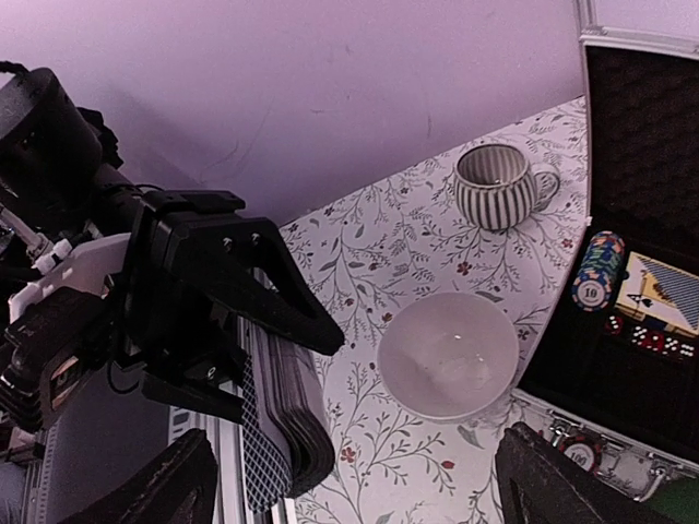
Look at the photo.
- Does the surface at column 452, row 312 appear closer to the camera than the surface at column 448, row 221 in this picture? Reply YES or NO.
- YES.
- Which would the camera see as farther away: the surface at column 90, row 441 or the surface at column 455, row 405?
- The surface at column 90, row 441.
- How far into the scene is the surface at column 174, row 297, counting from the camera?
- 160 mm.
